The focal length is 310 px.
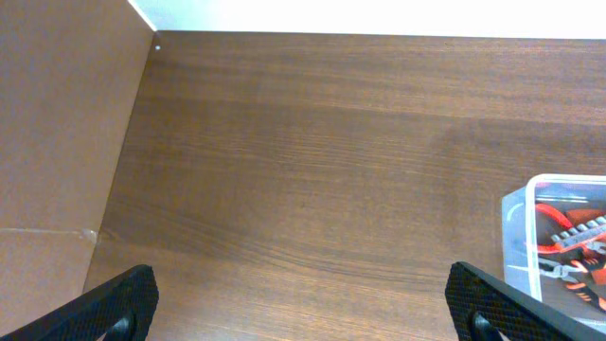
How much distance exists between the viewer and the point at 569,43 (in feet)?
1.61

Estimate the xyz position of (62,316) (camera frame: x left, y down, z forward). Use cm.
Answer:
(5.0, 3.0, 6.2)

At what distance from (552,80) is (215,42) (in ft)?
1.94

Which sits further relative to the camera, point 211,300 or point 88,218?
point 88,218

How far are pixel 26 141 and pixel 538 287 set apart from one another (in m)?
0.66

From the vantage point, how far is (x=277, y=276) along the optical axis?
47.7 centimetres

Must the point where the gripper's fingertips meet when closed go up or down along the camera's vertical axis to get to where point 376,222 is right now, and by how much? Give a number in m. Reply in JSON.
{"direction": "down", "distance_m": 0.044}

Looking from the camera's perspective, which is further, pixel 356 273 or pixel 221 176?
pixel 221 176

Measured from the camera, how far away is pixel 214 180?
0.53 meters

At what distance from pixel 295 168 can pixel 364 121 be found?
0.451 feet

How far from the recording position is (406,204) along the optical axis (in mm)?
472

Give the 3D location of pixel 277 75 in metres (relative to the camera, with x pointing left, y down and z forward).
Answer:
(0.049, -0.175, 0.561)

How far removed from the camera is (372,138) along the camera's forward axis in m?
0.50

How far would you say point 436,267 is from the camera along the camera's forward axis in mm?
444

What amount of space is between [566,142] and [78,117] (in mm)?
757

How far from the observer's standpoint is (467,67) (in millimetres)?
508

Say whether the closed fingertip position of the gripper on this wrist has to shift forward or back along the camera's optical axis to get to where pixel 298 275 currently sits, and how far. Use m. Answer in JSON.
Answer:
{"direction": "forward", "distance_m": 0.377}

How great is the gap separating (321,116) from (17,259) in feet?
1.61

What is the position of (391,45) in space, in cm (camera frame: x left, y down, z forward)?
(-15.3, -22.1, 53.9)

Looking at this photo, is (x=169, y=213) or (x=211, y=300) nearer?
(x=211, y=300)

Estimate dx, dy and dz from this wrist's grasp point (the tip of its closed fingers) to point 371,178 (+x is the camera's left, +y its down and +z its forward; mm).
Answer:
(-107, -22, 394)

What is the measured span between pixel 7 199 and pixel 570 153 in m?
0.79

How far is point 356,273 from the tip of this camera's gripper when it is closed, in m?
0.39

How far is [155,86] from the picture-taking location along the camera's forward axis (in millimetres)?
598

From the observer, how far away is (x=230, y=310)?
0.48m
